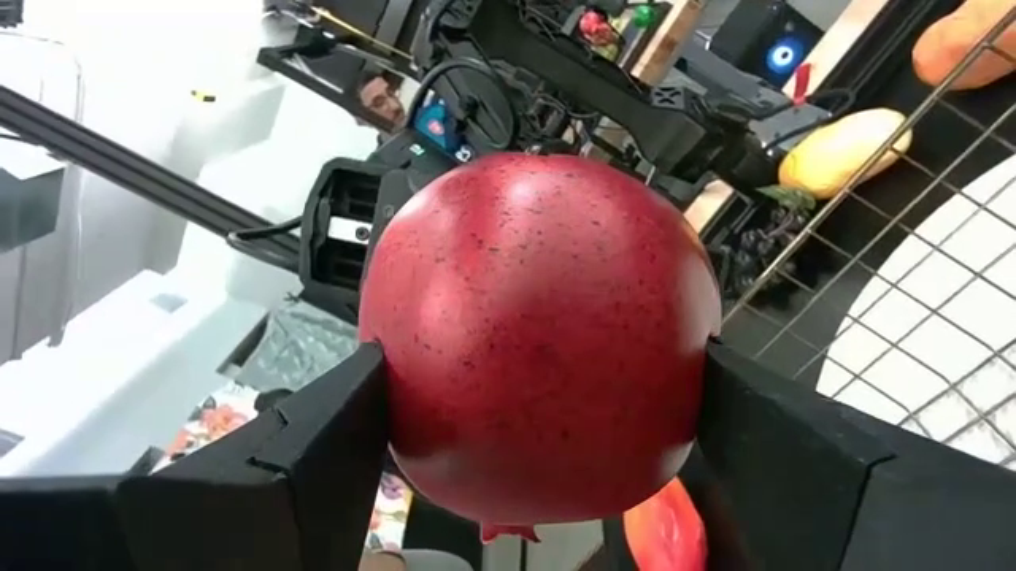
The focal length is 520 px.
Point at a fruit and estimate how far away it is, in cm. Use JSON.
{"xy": [542, 298], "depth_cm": 8.5}
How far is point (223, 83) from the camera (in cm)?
355.6
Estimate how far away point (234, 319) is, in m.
3.644
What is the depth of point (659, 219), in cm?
9.7
